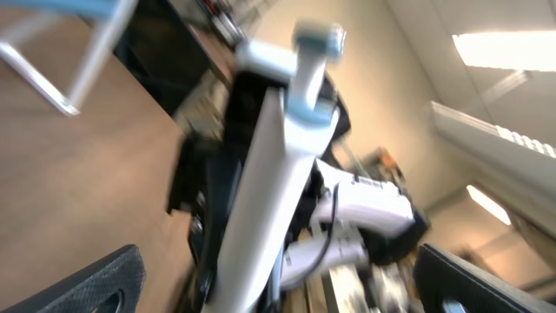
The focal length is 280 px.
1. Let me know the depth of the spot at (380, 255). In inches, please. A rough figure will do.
17 in, roughly.
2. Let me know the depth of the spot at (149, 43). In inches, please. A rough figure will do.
44 in, roughly.
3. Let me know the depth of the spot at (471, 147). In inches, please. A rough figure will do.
105 in, roughly.
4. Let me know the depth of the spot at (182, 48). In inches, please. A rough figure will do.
44 in, roughly.
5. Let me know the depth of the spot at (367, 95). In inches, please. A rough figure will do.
139 in, roughly.
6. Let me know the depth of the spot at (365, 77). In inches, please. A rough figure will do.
136 in, roughly.
